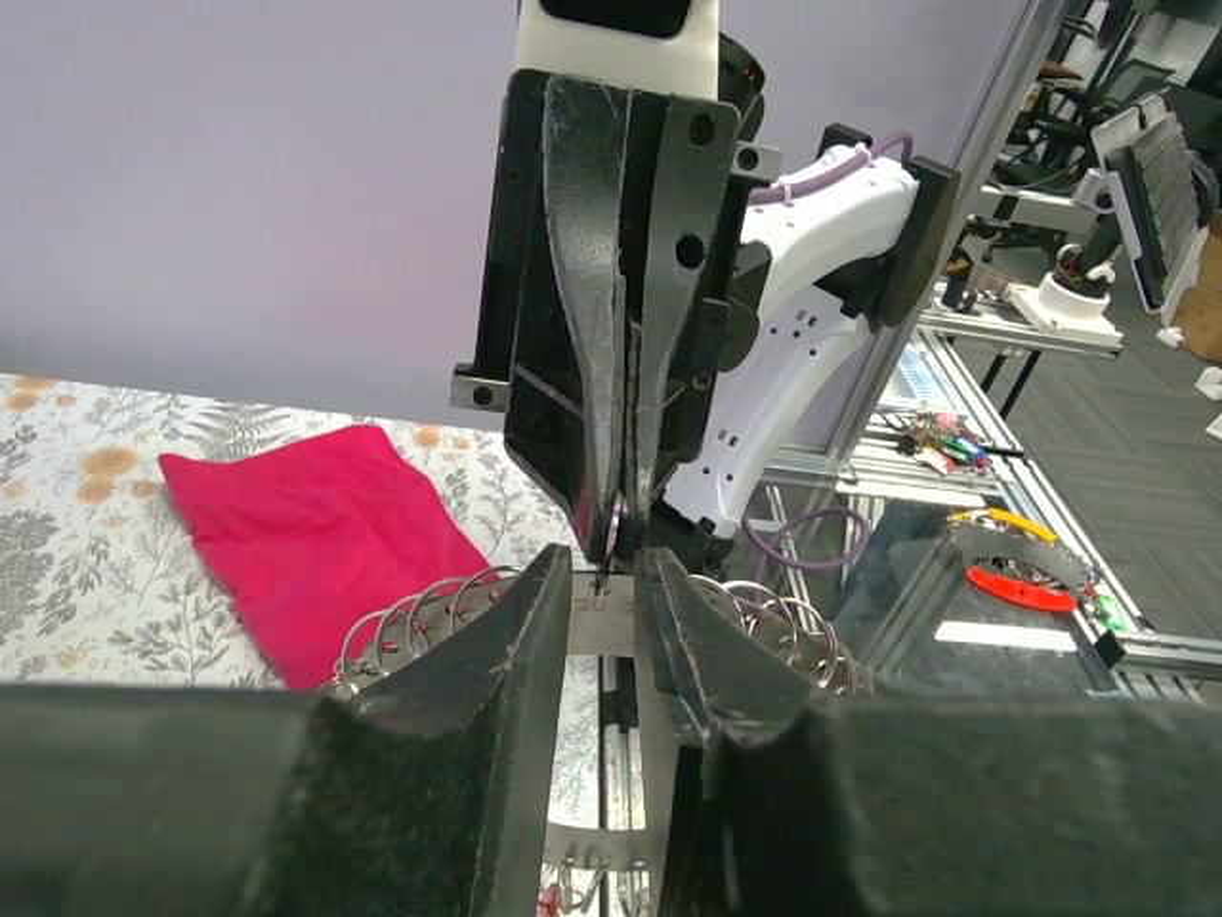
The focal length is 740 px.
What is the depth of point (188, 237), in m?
0.75
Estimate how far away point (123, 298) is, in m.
0.79
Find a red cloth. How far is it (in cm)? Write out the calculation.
Location: (319, 530)
Endpoints: (222, 583), (400, 458)
Size in pixels = √((400 − 222)² + (583 − 458)²) = 218 px
Actual size ≈ 21.0 cm
Depth = focal length × actual size ÷ size in pixels = 740 × 21.0 ÷ 218 = 71.3 cm
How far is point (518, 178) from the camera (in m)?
0.20
